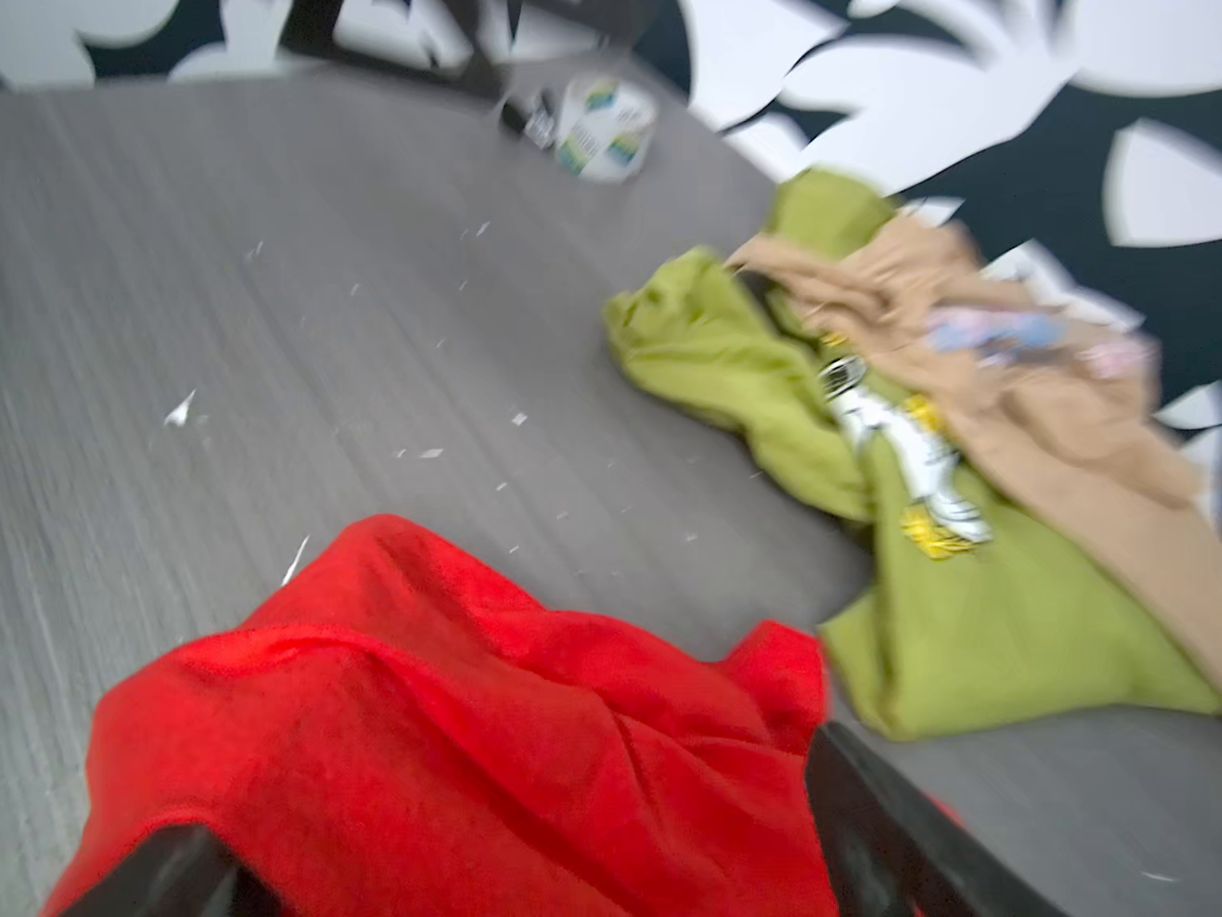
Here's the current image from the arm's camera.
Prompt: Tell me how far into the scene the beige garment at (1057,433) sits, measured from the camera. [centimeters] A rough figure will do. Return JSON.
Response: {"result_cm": 37}

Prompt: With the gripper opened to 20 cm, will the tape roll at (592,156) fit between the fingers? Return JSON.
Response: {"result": true}

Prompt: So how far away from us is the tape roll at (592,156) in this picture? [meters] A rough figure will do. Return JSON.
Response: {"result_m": 0.49}

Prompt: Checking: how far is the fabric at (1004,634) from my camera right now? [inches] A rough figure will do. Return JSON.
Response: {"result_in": 10}

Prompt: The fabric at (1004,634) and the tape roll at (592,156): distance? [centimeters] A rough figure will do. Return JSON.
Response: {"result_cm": 45}

